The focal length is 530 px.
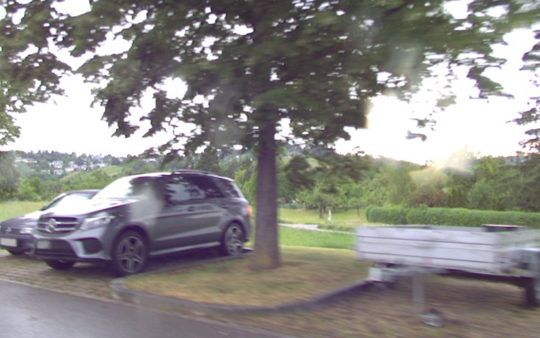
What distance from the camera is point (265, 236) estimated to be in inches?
320

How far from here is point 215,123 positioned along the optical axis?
9967 millimetres

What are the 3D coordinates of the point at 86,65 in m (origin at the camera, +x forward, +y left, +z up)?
(6.90, 2.47, 1.36)

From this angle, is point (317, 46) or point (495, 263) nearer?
point (495, 263)

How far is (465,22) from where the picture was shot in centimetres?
531

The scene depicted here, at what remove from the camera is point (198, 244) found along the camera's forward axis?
380 inches

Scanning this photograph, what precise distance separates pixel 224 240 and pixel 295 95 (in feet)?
15.4

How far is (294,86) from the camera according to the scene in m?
6.61

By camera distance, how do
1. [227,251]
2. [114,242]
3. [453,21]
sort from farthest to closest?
[227,251] → [114,242] → [453,21]

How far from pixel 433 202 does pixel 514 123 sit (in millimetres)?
11062

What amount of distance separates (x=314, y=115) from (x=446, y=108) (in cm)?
512

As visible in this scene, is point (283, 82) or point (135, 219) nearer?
point (283, 82)

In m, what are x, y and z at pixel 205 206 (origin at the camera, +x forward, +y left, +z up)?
(9.84, 1.22, -0.68)

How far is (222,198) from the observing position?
10414mm

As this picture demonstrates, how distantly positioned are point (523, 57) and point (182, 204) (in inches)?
215

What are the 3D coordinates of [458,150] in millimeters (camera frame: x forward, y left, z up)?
(56690, -18642, 1770)

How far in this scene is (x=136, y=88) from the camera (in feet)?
31.0

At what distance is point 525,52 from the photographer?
266 inches

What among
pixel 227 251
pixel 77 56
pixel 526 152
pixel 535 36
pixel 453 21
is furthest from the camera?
pixel 526 152

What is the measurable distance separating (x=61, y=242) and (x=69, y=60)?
288cm

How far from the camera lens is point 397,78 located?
24.7 ft

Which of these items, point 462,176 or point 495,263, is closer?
point 495,263

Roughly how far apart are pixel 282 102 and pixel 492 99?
16.8 feet
